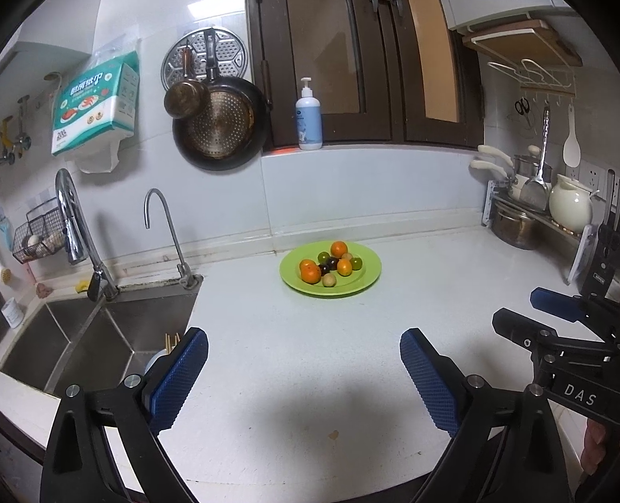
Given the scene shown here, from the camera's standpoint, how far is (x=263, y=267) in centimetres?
56.6

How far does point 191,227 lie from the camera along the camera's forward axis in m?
0.578

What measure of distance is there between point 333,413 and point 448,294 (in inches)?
12.55

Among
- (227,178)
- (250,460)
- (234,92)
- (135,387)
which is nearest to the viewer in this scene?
(135,387)

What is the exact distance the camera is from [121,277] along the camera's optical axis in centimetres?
57.5

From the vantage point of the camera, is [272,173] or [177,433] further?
[272,173]

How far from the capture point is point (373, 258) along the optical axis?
0.530 m

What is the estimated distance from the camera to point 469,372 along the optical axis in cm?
26.3

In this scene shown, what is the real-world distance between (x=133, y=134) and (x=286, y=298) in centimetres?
51.1

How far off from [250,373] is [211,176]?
0.441 m

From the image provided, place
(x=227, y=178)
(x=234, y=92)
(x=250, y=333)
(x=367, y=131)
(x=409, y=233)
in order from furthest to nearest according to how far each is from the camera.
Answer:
(x=409, y=233), (x=367, y=131), (x=227, y=178), (x=234, y=92), (x=250, y=333)

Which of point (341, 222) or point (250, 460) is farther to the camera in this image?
point (341, 222)

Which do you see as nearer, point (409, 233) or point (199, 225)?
point (199, 225)

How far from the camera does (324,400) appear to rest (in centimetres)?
26.7

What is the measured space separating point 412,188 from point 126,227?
0.802 metres

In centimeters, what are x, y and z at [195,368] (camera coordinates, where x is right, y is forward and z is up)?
(-5.1, 9.2, -5.2)

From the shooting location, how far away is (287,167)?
1.819ft

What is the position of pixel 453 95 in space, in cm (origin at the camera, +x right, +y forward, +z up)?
(46.3, 57.6, 51.0)

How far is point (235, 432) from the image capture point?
0.225m

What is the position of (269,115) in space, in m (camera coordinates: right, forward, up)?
(-0.092, 0.496, 0.313)

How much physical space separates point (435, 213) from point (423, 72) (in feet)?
1.460

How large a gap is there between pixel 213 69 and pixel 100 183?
1.374 feet

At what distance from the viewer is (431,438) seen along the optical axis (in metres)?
0.194
